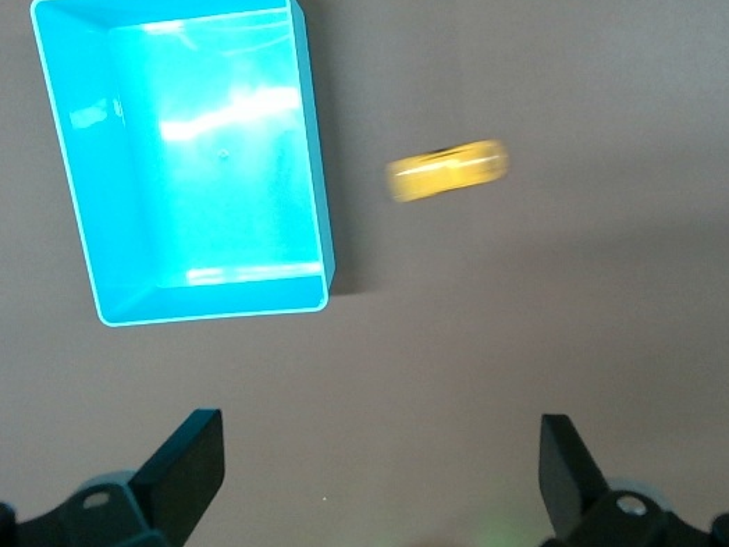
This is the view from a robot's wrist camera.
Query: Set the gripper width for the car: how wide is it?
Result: Approx. 0.045 metres
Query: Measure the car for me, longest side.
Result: Approx. 0.137 metres
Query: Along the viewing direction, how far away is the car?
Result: Approx. 0.608 metres
